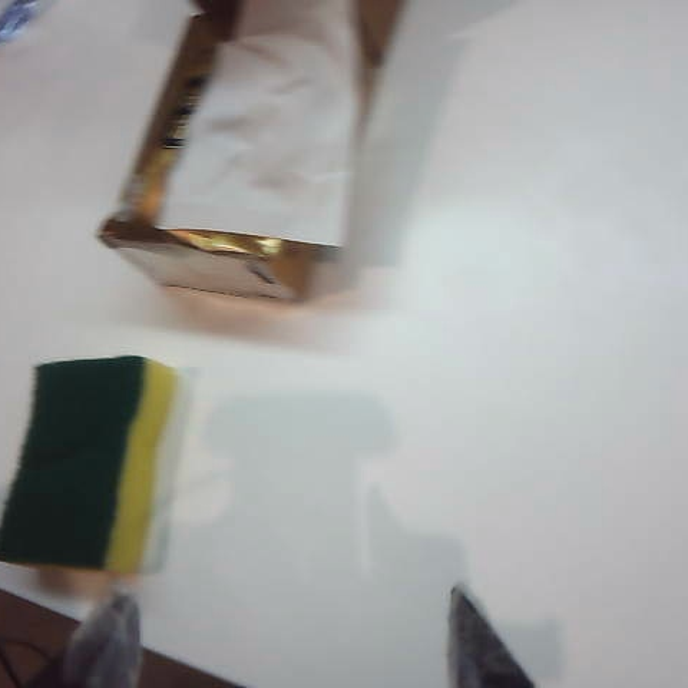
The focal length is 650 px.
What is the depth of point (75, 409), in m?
0.331
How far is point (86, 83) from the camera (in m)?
0.465
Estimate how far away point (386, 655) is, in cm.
26.1
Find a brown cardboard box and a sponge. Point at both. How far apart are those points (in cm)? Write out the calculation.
Brown cardboard box: at (204, 258), depth: about 30.4 cm
Sponge: at (78, 512), depth: about 30.8 cm
Gap across the image: about 13.3 cm
Depth gap = 30.8 - 30.4 = 0.4 cm
Total distance = sqrt(gap across the image^2 + depth gap^2) = sqrt(13.3^2 + 0.4^2) = 13.3 cm
